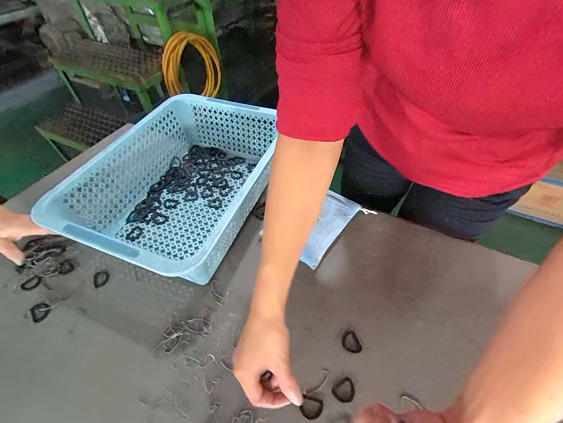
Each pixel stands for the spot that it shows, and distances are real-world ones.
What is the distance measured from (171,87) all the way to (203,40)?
37.4cm

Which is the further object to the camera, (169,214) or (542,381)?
(169,214)

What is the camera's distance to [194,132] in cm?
66.2

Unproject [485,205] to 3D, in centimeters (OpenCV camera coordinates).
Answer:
(34.7, -1.1, 45.7)

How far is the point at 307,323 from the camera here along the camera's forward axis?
39.3 cm

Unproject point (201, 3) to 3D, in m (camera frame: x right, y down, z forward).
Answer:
(-0.417, -1.085, 1.405)

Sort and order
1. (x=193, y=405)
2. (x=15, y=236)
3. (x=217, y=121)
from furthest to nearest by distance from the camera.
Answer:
(x=217, y=121) → (x=15, y=236) → (x=193, y=405)

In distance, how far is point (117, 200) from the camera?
520 millimetres

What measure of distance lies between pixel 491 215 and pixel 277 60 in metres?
0.430

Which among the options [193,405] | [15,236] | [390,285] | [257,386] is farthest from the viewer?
[15,236]

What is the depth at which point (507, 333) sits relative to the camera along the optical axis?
244mm

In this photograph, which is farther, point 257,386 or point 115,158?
point 115,158

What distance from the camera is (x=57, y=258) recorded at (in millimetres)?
477

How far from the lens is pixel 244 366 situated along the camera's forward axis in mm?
298

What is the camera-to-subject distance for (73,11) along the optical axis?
203.4 centimetres

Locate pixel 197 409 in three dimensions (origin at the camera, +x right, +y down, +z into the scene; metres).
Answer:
(-0.104, 0.243, 0.331)

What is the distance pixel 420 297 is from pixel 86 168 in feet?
1.935

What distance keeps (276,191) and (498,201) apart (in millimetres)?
387

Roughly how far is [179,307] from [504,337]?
397 mm

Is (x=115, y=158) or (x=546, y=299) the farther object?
(x=115, y=158)

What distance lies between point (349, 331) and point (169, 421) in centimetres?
25.4

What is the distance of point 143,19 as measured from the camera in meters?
1.978

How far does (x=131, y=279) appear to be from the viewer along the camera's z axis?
45.0cm
